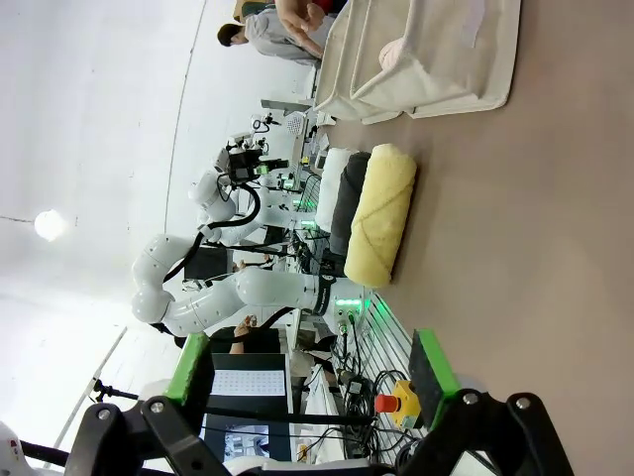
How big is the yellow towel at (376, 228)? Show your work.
True span ~ 22.4 cm
Endpoints: (363, 284), (397, 149)
Apparent span = sqrt((397 - 363)**2 + (284 - 149)**2) = 139 px
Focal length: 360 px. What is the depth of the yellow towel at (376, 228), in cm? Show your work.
Depth = focal length * true span / apparent span = 360 * 22.4 / 139 = 58.0 cm
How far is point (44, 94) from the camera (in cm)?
337.9
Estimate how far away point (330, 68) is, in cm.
82.9
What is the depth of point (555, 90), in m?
0.258
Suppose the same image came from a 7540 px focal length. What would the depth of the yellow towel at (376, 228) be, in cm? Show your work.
Depth = focal length * true span / apparent span = 7540 * 22.4 / 139 = 1215.1 cm
